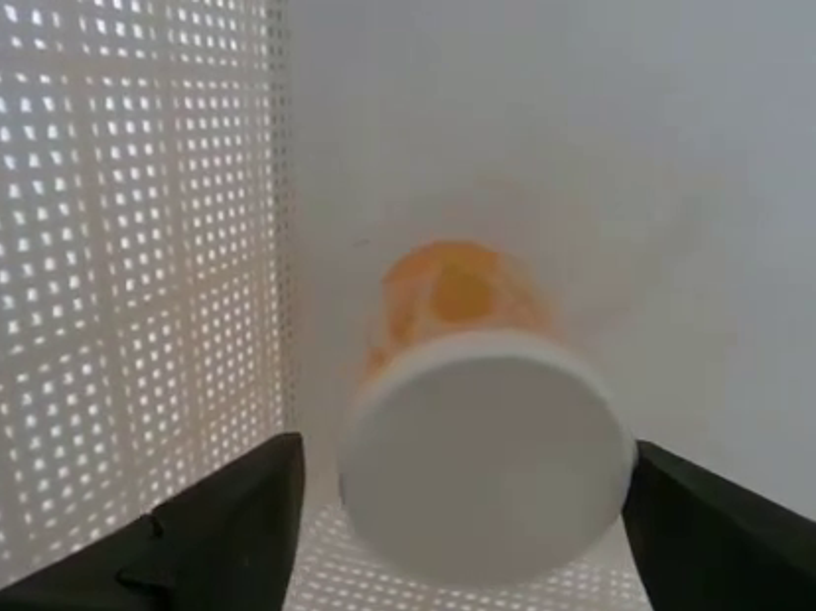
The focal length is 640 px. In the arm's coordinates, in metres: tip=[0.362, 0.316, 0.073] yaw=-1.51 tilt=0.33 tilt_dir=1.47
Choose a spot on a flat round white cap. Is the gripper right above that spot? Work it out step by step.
Flat round white cap: at (481, 452)
Going straight down, the gripper lands at: (473, 471)
Offset right in the picture ≈ 0.005 m
Offset up in the picture ≈ 0.010 m
Picture right, in the arm's axes = (cos(yaw), sin(yaw)) = (cos(-1.51), sin(-1.51)) = (0.061, -0.998)
Picture up, in the arm's axes = (-sin(yaw), cos(yaw)) = (0.998, 0.061)
Move = offset right × picture right + offset up × picture up = 0.005 × (0.061, -0.998) + 0.010 × (0.998, 0.061) = (0.010, -0.004) m
New position = tip + move = (0.362, 0.316) + (0.010, -0.004) = (0.372, 0.312) m
Distance to move = √(0.010² + (-0.004)²) = 0.011 m
Lined up (within 0.02 m)? 0.011 < 0.02, so yes
